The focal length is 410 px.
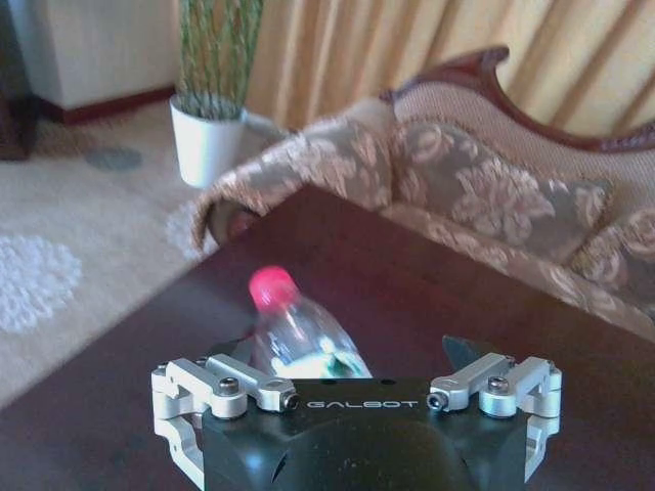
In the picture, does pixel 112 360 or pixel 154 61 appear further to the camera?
pixel 154 61

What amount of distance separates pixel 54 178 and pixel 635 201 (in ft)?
7.16

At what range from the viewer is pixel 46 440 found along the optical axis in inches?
8.92

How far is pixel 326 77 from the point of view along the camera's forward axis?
2137 millimetres

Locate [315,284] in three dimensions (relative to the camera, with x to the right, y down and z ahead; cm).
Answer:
(-1.2, 3.1, 36.9)

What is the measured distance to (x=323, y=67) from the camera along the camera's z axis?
6.874ft

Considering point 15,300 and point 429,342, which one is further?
point 15,300

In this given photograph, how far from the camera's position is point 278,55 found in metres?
2.22

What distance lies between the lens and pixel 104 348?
277mm

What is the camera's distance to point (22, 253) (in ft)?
4.47

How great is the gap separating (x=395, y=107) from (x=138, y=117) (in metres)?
1.57

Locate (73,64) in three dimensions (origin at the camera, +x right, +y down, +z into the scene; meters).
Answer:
(-1.250, -0.907, 1.953)

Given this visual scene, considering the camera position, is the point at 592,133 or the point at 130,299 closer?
the point at 130,299

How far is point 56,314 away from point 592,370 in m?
1.37

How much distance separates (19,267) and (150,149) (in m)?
0.95

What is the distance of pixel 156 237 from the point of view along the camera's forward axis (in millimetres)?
1575

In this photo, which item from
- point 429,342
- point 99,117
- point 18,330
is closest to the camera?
point 429,342

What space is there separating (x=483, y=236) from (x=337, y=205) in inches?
37.88

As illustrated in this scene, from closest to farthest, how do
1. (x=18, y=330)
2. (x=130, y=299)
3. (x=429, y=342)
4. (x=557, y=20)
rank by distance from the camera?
(x=429, y=342) < (x=18, y=330) < (x=130, y=299) < (x=557, y=20)

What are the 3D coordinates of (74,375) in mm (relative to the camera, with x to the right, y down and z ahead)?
(-164, 81, 257)

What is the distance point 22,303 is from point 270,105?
5.516ft

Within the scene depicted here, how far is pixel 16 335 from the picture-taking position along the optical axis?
1138mm

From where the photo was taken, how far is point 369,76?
2.10 m
